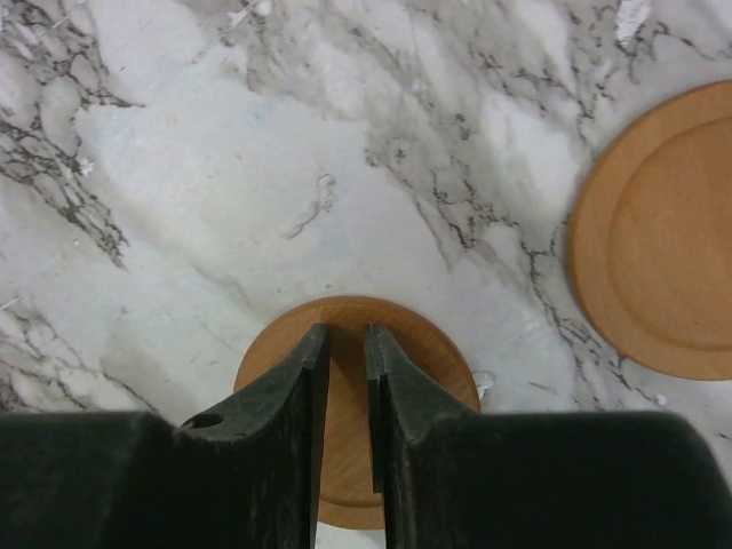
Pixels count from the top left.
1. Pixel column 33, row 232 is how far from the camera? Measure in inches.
approx. 6.6 inches
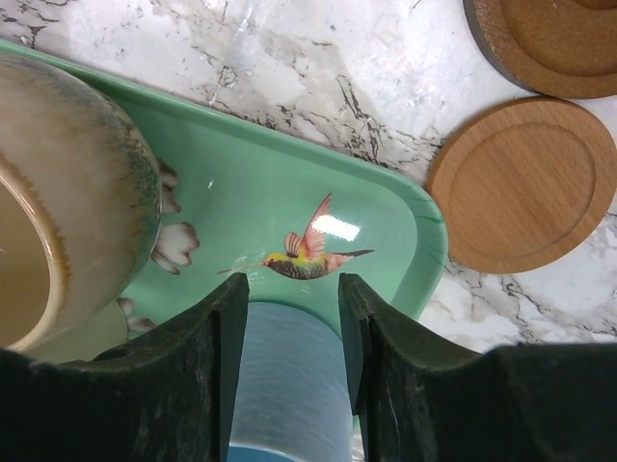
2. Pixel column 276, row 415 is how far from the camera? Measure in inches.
approx. 6.2 inches
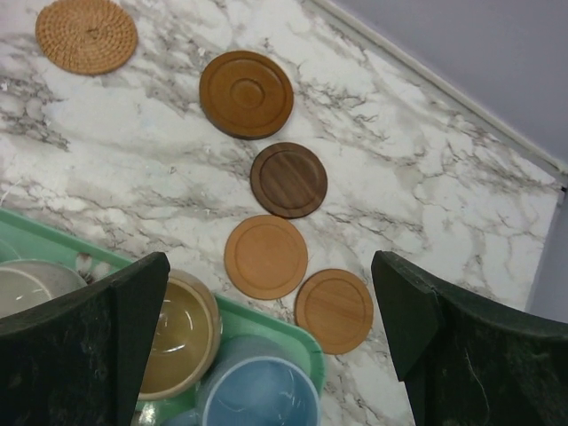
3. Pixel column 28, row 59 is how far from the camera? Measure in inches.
approx. 14.2 inches
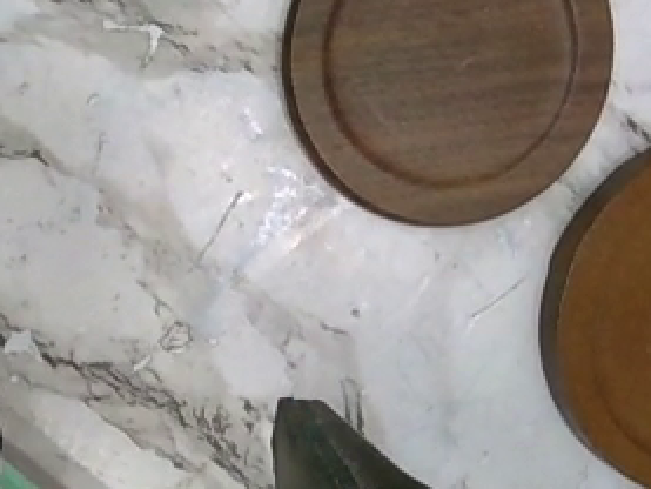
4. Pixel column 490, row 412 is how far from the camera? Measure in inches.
approx. 11.1 inches
